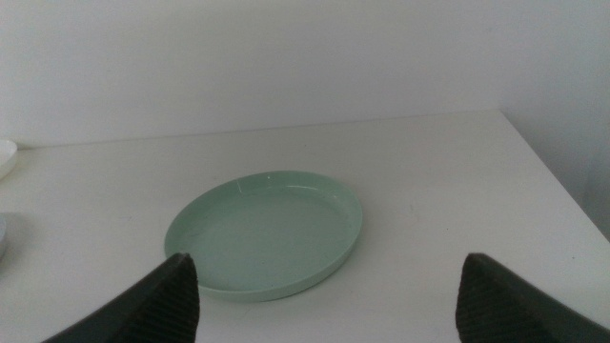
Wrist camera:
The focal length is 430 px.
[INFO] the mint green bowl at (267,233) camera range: 0.410 metres
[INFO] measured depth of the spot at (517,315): 0.089 metres
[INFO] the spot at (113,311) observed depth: 0.085 metres
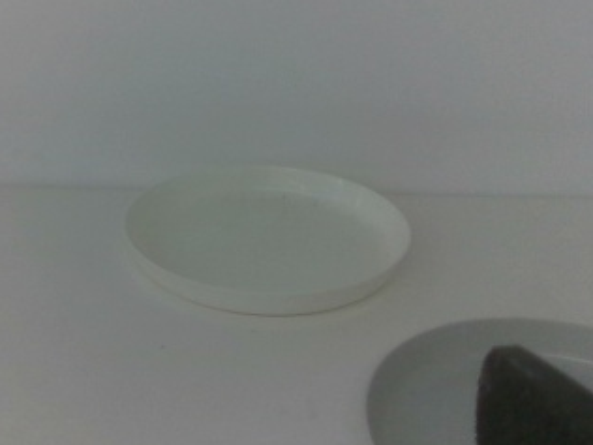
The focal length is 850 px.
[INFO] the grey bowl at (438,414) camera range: 0.415 metres
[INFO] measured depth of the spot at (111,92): 0.603 metres
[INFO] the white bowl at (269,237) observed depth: 0.568 metres
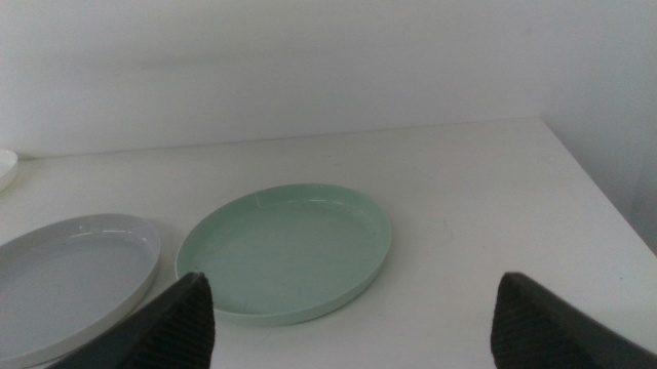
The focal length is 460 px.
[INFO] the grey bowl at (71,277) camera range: 0.408 metres
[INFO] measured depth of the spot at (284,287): 0.367 metres
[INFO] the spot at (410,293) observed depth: 0.348 metres
